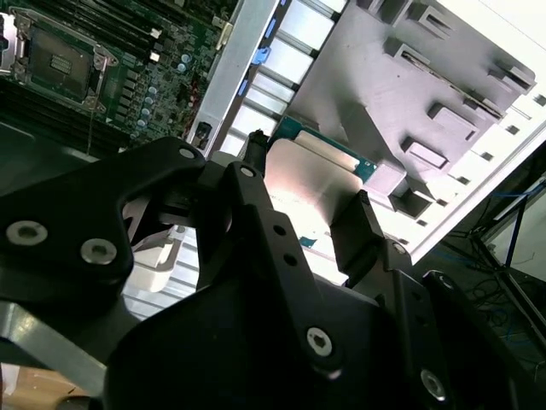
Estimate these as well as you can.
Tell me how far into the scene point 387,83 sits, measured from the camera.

~36.0 cm

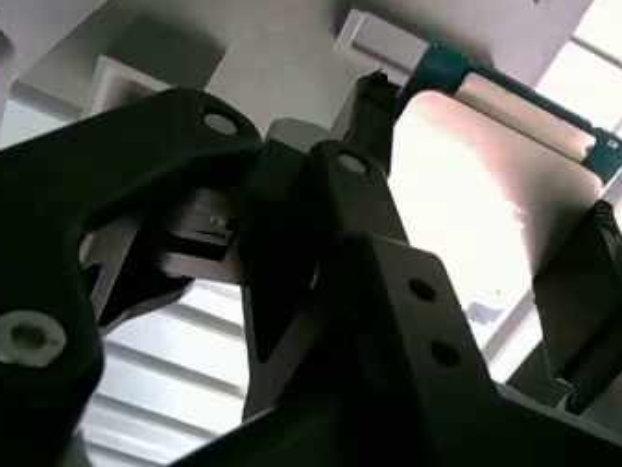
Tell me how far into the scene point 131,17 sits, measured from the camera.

~26.8 cm

